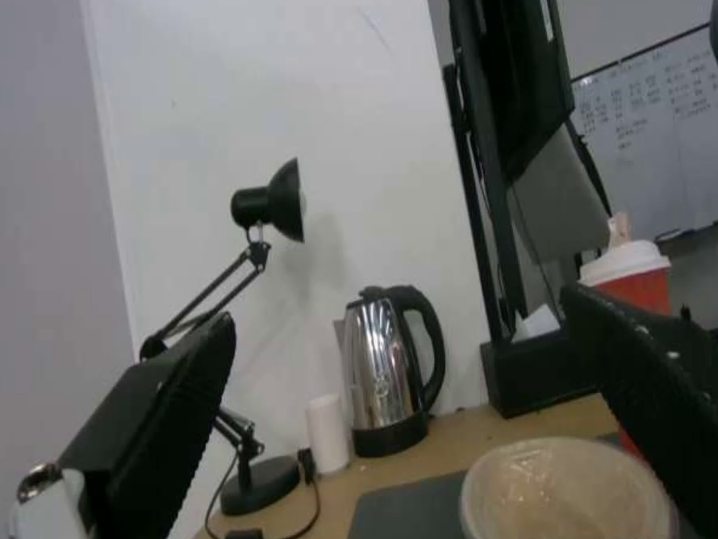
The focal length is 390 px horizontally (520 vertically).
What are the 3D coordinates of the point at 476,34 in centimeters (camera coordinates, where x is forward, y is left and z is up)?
(98.1, -29.4, 43.8)

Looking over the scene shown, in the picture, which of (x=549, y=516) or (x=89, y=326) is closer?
(x=549, y=516)

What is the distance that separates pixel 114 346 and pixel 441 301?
79.3cm

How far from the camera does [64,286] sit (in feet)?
2.90

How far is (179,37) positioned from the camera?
39.30 inches

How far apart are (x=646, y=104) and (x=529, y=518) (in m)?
3.08

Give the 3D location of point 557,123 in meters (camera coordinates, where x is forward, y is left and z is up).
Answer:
(0.810, -0.412, 0.226)

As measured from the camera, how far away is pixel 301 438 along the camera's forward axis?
93.6 cm

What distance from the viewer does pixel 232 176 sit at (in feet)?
3.18

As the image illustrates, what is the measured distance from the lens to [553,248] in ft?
6.65

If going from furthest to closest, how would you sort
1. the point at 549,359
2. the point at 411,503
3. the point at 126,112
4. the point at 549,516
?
the point at 126,112, the point at 549,359, the point at 411,503, the point at 549,516

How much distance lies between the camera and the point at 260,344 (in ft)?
3.13

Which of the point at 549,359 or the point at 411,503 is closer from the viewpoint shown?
the point at 411,503

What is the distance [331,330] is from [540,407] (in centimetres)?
45.0

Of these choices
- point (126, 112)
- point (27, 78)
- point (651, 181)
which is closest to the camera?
point (27, 78)

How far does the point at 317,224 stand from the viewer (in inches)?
36.49

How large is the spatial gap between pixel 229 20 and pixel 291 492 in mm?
825

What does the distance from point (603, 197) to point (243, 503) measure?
181.3cm

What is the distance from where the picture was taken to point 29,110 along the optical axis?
2.878 ft

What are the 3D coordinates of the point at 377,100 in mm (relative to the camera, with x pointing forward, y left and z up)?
(901, -46, 287)

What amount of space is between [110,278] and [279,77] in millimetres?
558

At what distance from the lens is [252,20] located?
3.156 ft
